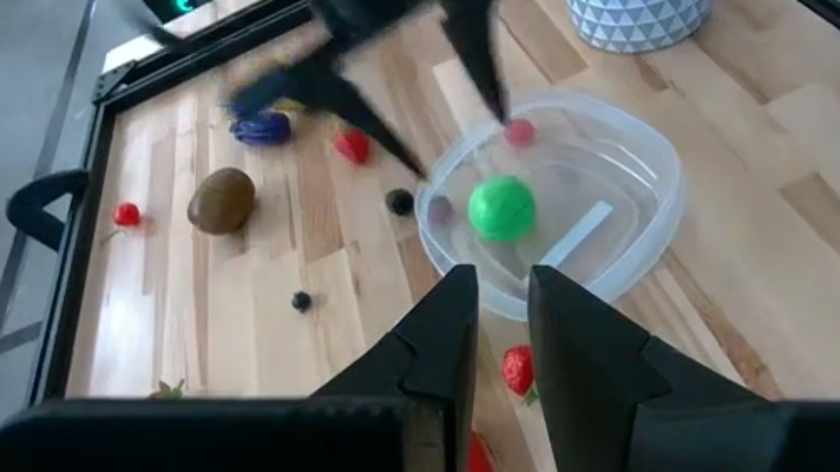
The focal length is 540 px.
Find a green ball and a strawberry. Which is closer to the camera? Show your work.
Green ball: at (501, 210), depth ~ 38.7 cm
Strawberry: at (516, 364), depth ~ 33.1 cm
Compare the depths: 33.1 < 38.7
Closer: strawberry
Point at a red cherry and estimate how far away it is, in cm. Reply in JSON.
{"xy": [126, 216], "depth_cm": 55.5}
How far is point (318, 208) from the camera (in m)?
0.50
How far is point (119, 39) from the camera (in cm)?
290.4
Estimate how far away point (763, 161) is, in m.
0.39
